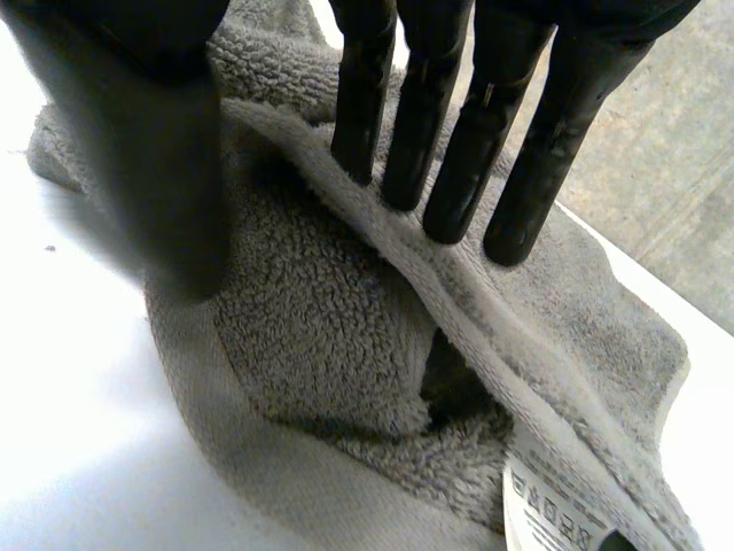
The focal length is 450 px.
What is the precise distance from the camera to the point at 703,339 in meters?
0.477

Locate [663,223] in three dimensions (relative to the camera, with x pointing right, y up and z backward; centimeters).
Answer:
(40.1, 6.5, -59.8)

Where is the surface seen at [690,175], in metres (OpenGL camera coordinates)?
(0.423, 0.125, -0.576)

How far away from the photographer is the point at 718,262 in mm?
557

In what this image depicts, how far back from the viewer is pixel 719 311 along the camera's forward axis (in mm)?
556

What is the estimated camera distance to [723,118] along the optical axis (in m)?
0.552

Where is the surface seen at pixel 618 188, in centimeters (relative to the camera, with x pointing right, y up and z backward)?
(36.3, 11.8, -63.7)

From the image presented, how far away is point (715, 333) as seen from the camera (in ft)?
1.673

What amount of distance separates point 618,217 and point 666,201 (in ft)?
0.200

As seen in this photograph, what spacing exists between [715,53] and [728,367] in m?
0.393

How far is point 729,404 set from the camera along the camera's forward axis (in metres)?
0.370

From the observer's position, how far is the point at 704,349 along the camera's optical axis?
1.486 feet

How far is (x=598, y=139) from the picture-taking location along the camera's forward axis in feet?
2.148

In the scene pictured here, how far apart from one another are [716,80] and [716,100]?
2.4 cm

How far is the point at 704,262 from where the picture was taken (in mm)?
566
